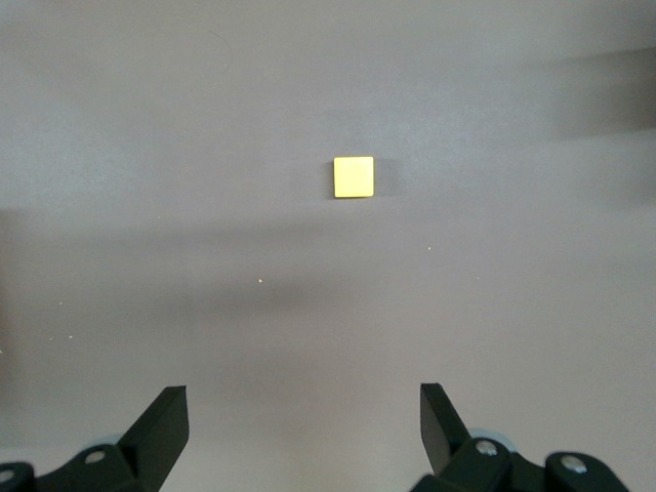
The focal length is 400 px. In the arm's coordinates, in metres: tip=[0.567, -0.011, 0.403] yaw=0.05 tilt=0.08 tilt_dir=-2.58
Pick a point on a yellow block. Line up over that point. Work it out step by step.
Yellow block: at (354, 171)
Going straight down, the gripper lands at: (341, 244)
Error right in the picture ≈ 0.019 m
Error up in the picture ≈ 0.101 m
Picture right, in the arm's axes = (cos(yaw), sin(yaw)) = (cos(0.05), sin(0.05)) = (0.999, 0.050)
Picture up, in the arm's axes = (-sin(yaw), cos(yaw)) = (-0.050, 0.999)
Move = error right × picture right + error up × picture up = 0.019 × (0.999, 0.050) + 0.101 × (-0.050, 0.999) = (0.014, 0.102) m
Goal = tip + move = (0.567, -0.011) + (0.014, 0.102) = (0.581, 0.091) m
Distance to move = √(0.014² + 0.102²) = 0.103 m
Lined up before moving (within 0.02 m)? 0.103 ≥ 0.02, so no
